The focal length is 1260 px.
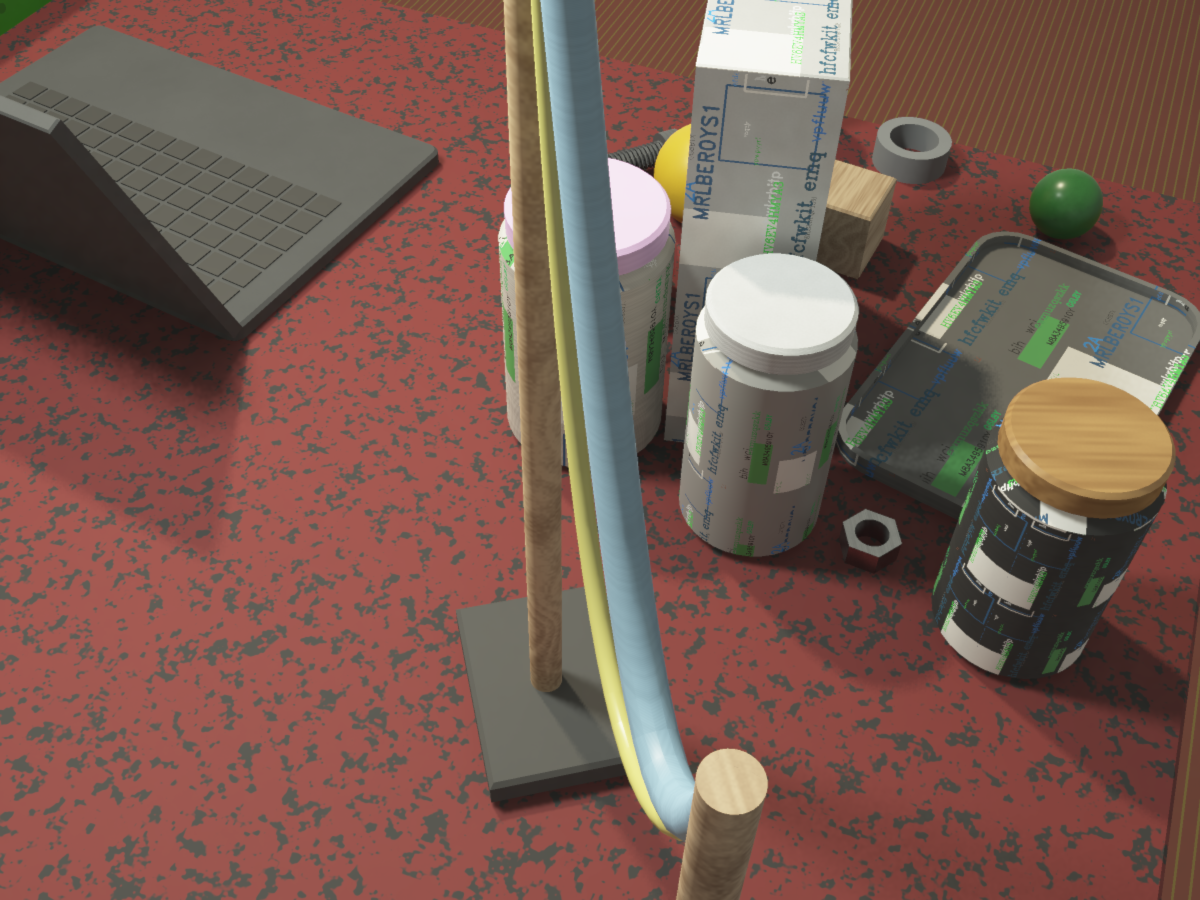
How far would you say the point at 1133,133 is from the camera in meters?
2.469

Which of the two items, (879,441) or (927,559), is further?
(879,441)

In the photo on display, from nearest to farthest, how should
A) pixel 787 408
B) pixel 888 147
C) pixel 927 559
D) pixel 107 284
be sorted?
pixel 787 408 < pixel 927 559 < pixel 107 284 < pixel 888 147

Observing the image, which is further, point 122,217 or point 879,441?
point 879,441

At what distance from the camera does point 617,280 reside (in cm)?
29.0

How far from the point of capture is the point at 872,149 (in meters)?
0.849

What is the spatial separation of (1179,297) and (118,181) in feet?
2.122

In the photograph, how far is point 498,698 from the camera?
544 millimetres

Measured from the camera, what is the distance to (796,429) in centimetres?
54.4

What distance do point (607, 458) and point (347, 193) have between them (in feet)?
1.762

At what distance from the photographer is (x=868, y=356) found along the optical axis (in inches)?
28.09

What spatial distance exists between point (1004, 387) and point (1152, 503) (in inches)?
8.13

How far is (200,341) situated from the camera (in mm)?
711

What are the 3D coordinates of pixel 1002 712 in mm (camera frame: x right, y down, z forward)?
(179, 117, 562)

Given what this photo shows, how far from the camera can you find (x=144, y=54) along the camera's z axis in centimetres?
88.8

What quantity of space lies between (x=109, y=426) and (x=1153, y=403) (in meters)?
0.562

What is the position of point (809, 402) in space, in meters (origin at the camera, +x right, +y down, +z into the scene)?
(0.089, -0.020, 0.533)
